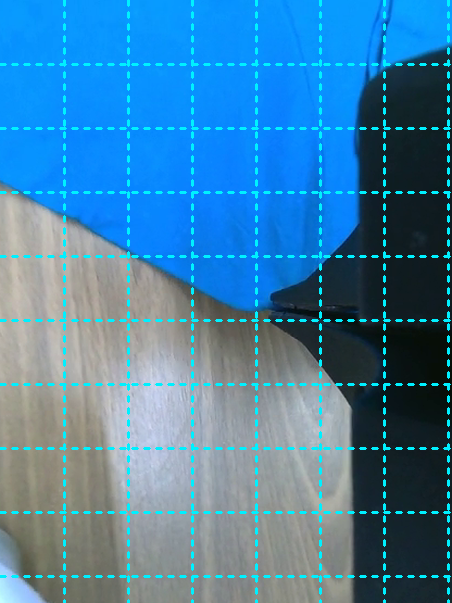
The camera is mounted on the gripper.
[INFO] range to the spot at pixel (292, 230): 19.2 cm
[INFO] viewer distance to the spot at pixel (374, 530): 3.3 cm
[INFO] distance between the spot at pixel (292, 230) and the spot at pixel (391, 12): 13.6 cm
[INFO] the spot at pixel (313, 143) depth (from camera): 20.0 cm
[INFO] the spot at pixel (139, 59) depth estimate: 18.5 cm
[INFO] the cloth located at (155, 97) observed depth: 18.5 cm
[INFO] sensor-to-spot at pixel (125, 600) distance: 17.0 cm
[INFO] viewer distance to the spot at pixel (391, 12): 21.9 cm
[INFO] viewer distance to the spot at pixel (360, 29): 21.2 cm
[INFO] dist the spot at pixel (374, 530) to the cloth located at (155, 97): 19.1 cm
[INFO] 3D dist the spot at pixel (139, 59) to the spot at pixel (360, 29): 11.5 cm
